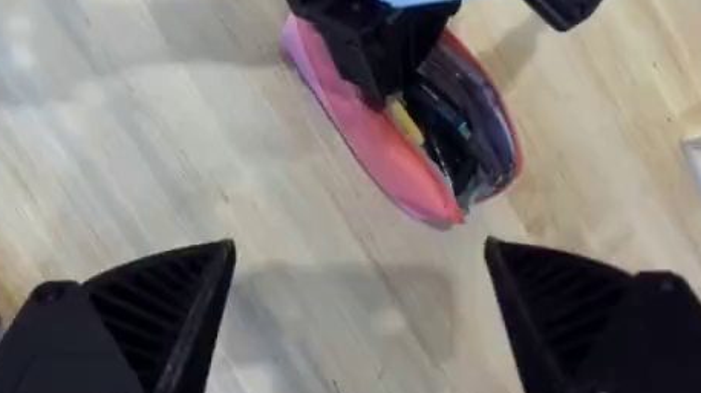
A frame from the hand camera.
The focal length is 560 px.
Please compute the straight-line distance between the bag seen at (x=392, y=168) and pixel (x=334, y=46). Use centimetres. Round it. 11 cm
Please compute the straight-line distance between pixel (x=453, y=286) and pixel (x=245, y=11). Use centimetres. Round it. 30 cm
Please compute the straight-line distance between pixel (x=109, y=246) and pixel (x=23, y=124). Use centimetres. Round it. 12 cm
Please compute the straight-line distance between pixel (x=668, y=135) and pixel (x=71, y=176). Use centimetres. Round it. 53 cm
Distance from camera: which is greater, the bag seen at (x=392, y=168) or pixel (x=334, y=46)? the bag seen at (x=392, y=168)
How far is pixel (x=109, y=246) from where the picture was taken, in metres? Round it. 0.46 m
